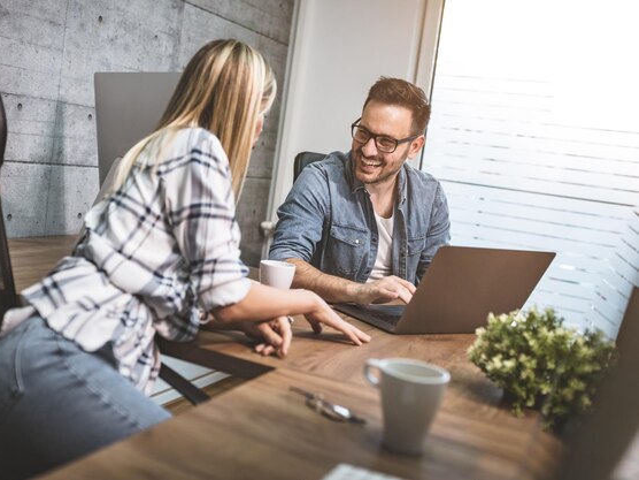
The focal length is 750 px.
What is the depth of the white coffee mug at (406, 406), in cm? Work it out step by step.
Endpoints: (406, 358), (406, 454)
Real span ≈ 11.0 cm
Span in pixels = 454 - 358 = 96 px
Depth = focal length × real span / span in pixels = 750 × 11.0 / 96 = 85.9 cm
